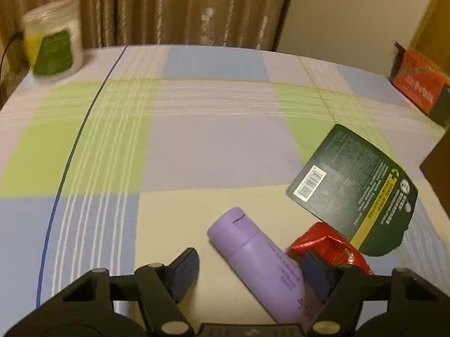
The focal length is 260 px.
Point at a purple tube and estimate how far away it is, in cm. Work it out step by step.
Location: (270, 274)
Endpoints: (246, 286), (285, 254)
Span in pixels = sqrt((285 - 246)**2 + (286 - 254)**2) = 50 px
Real span ~ 3.2 cm
Distance from the camera = focal length * real span / span in pixels = 260 * 3.2 / 50 = 16.6 cm
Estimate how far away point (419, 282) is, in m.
0.08
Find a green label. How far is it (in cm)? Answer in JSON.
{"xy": [54, 59], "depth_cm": 22.4}
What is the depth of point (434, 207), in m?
0.26
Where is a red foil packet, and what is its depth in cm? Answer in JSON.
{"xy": [322, 239], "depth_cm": 16.8}
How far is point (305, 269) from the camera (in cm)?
13.7
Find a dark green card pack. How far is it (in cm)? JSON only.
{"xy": [349, 184], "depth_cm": 21.7}
